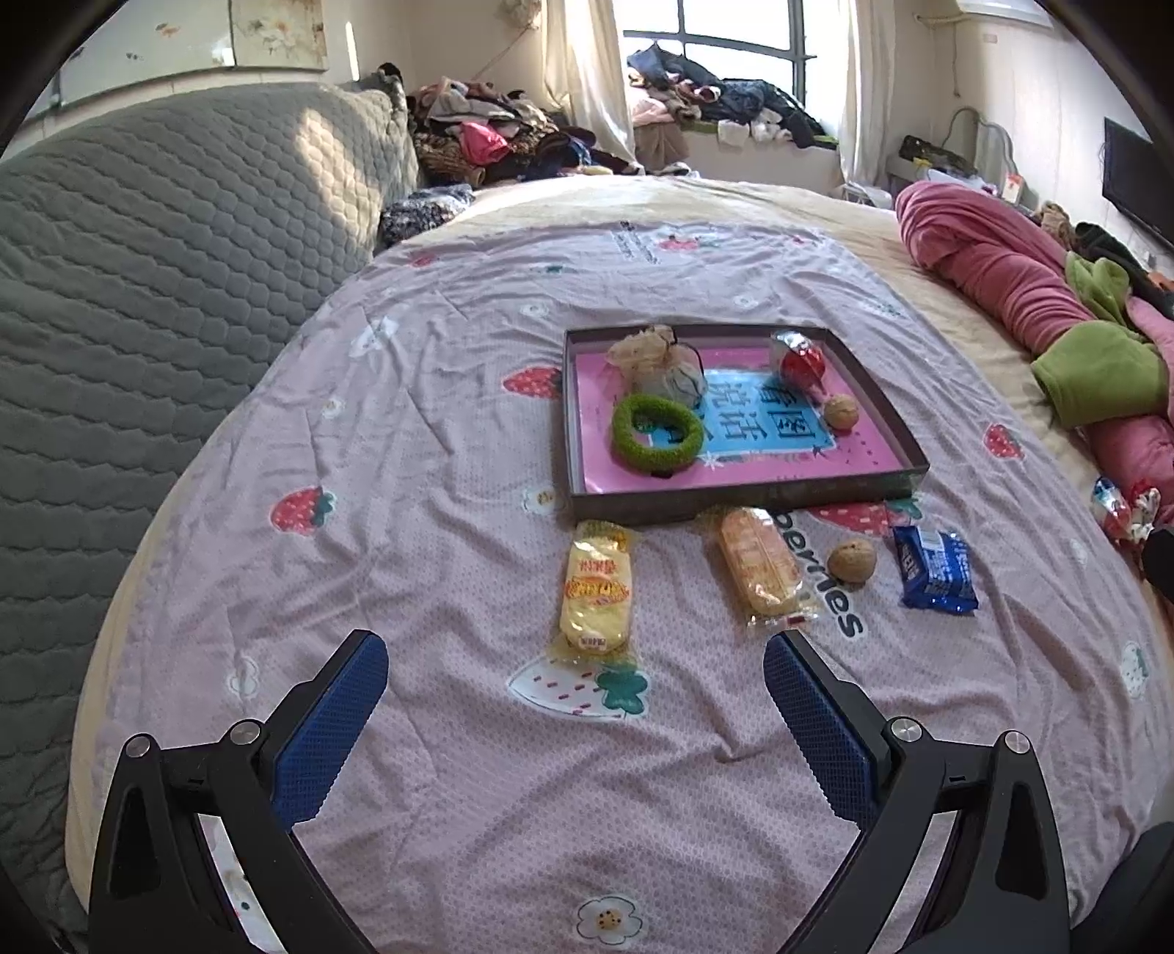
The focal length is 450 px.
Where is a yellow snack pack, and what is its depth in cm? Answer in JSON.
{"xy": [596, 591], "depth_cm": 25.7}
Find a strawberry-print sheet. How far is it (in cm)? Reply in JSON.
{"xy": [385, 485], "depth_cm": 35.3}
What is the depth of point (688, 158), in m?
2.054
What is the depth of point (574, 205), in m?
1.004
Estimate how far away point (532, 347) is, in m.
0.481
